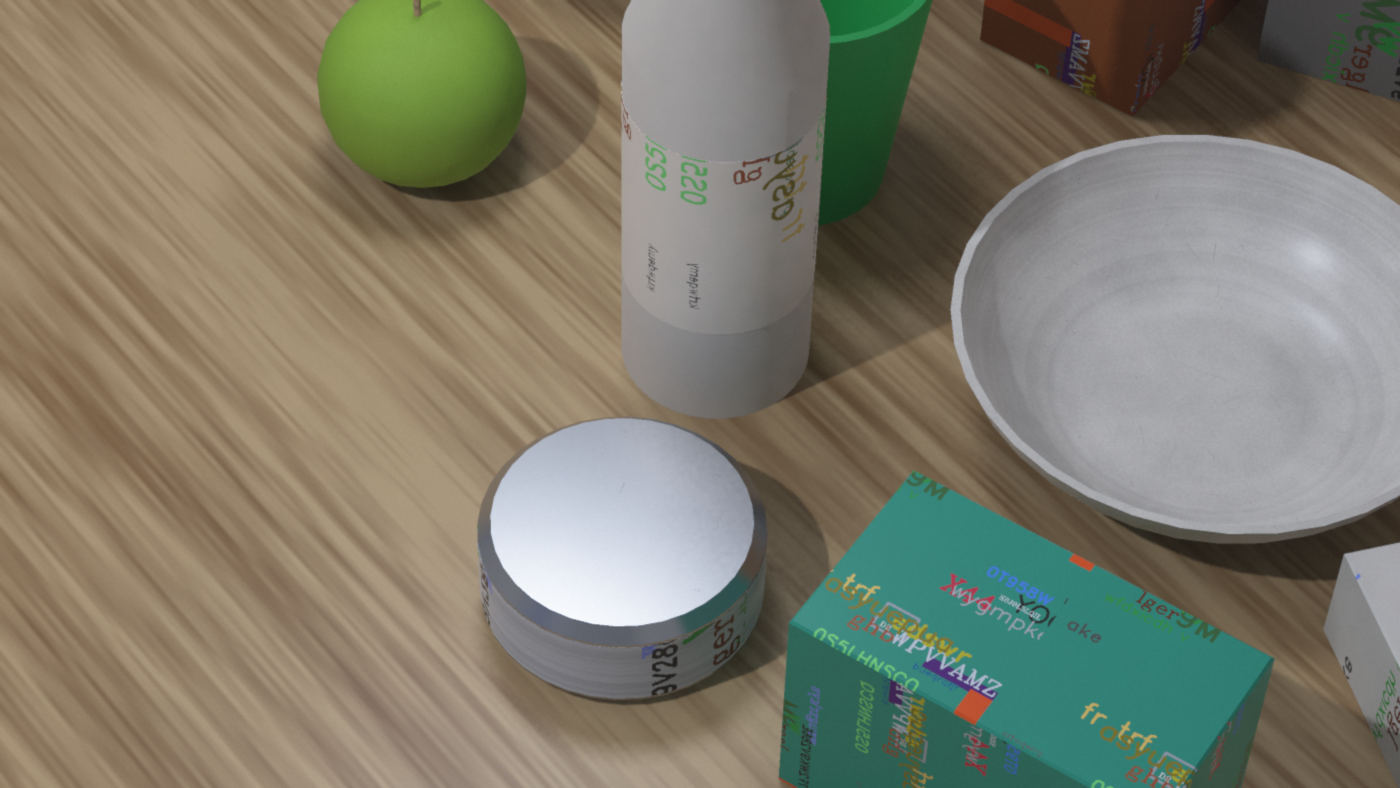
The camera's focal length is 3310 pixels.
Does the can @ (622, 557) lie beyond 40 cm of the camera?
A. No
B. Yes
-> B.
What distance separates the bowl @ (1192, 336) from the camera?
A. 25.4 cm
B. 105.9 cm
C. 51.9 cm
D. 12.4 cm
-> B.
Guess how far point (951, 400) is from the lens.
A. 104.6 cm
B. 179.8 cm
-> A.
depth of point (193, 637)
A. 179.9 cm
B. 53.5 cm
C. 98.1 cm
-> C.
